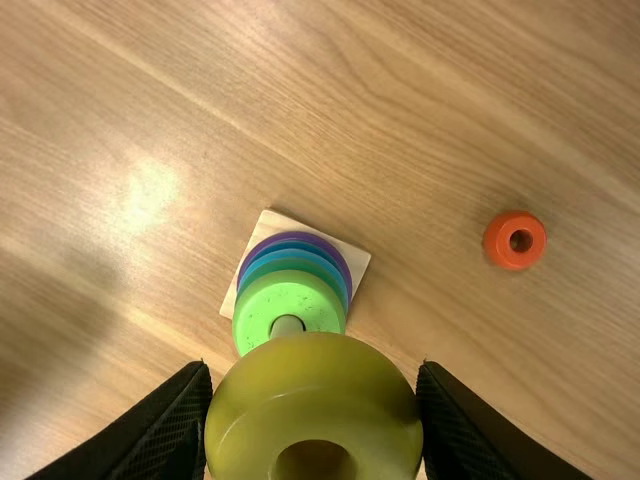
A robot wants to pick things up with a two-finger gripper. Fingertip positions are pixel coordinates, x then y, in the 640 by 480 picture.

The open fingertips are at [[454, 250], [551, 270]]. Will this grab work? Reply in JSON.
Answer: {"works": true}

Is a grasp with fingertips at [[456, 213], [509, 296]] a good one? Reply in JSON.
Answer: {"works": false, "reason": "slips"}

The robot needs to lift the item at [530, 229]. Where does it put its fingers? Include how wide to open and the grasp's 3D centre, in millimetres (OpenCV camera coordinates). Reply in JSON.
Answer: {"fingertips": [[498, 279], [520, 197]], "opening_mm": 64, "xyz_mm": [148, -2, 292]}

